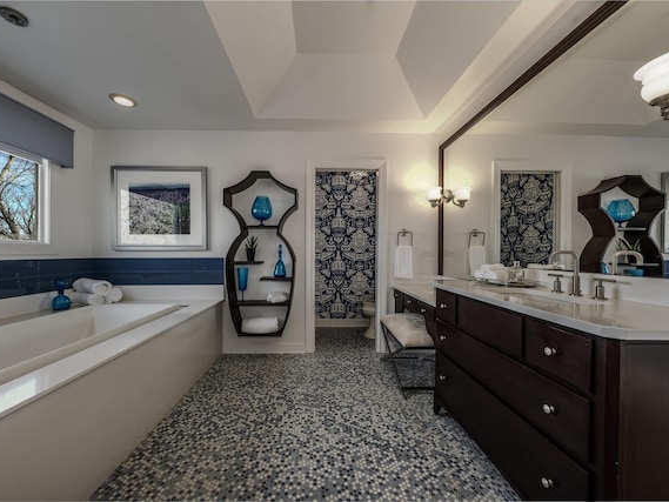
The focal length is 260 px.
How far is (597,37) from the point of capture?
1.23m

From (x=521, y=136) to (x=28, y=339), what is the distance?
3.37m

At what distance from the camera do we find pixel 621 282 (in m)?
1.18

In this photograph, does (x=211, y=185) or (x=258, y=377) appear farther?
(x=211, y=185)

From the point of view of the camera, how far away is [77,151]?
224 centimetres

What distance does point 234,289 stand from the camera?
8.18 feet

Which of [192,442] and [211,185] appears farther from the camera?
[211,185]

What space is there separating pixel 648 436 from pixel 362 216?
3.26m

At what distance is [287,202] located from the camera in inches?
103

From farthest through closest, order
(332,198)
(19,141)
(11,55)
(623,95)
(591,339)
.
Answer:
(332,198), (19,141), (11,55), (623,95), (591,339)

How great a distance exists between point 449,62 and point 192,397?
2912 millimetres

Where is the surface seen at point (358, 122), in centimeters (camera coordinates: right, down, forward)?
(20, -119, 241)

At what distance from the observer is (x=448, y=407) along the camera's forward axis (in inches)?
59.3

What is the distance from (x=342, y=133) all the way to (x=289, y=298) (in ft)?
5.65

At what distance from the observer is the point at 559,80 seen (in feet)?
4.74

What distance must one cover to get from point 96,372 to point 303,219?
6.18 feet

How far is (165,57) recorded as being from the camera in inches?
60.2

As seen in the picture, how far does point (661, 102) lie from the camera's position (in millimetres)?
975

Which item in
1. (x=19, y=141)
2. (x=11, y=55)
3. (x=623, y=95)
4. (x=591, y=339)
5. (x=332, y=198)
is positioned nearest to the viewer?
(x=591, y=339)

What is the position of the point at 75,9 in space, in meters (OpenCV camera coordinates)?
(-1.28, -1.19, 1.21)

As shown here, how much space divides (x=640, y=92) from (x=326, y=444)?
2.08 metres

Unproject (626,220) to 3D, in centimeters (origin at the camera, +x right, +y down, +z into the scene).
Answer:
(122, -13, 115)

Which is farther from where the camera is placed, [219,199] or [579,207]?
[219,199]
